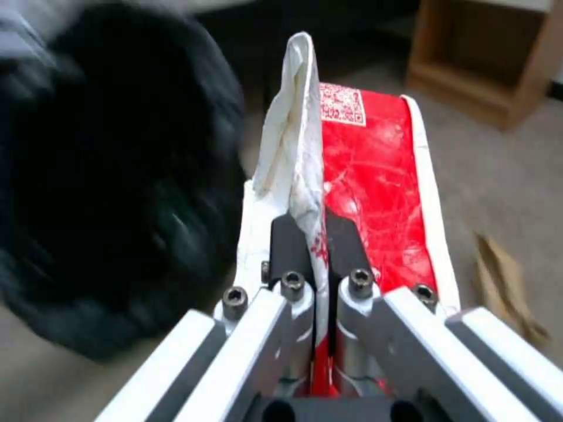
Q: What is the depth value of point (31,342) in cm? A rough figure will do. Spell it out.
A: Forty-eight centimetres.
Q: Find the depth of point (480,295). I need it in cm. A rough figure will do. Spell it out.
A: Fifty-one centimetres.
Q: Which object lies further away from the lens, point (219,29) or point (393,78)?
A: Point (393,78).
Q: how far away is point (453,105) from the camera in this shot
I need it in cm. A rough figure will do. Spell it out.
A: One hundred six centimetres.
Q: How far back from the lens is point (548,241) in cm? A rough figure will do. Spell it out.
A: Sixty-three centimetres.
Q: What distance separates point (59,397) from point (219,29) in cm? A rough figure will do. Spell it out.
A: Sixty-six centimetres.
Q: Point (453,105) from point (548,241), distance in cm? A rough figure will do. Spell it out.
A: Fifty-six centimetres.
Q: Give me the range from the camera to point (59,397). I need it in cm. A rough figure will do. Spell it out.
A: Forty-two centimetres.
